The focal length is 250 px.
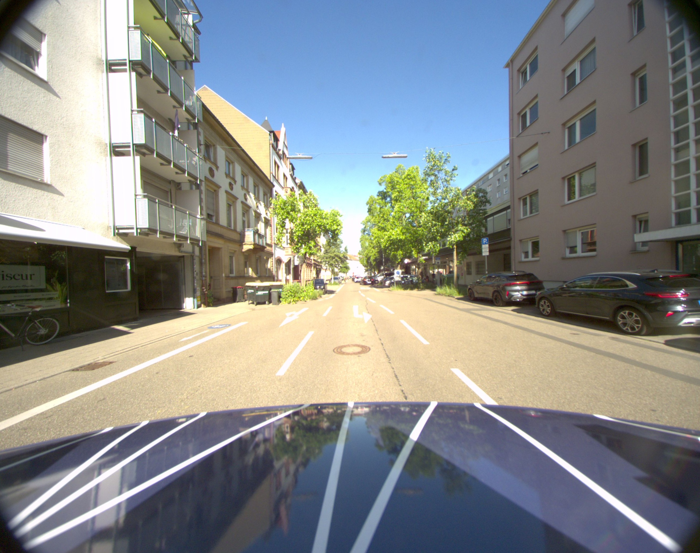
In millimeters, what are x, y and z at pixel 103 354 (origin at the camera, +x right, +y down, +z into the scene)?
(-6020, 1834, 5979)

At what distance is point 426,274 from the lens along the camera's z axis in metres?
44.1

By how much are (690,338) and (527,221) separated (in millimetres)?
11379

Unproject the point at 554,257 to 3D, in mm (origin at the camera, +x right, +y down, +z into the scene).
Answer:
(11025, -1187, 13372)

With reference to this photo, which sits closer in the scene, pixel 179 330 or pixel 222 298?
pixel 179 330

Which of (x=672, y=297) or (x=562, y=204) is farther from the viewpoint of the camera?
(x=562, y=204)

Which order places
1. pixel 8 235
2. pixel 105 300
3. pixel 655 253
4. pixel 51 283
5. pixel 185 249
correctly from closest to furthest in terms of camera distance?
pixel 8 235 → pixel 51 283 → pixel 105 300 → pixel 655 253 → pixel 185 249

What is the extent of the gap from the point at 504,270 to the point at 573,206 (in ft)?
48.6

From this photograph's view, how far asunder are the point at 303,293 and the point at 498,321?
1175cm

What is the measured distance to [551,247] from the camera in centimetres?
1361

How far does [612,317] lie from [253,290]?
14751 millimetres

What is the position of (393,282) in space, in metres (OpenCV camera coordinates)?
(5.15, 0.40, 30.03)

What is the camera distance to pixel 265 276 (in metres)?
22.8

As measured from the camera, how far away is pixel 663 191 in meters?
8.60

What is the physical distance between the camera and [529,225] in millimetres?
15262

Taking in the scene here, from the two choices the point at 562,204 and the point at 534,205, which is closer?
the point at 562,204

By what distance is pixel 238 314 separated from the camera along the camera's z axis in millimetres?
12255

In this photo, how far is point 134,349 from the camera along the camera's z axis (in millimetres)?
6439

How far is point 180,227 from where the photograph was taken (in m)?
9.96

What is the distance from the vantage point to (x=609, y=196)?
10438mm

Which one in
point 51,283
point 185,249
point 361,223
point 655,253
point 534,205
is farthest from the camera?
point 361,223

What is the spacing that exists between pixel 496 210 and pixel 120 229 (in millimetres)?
25325

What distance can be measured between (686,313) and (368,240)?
195 ft
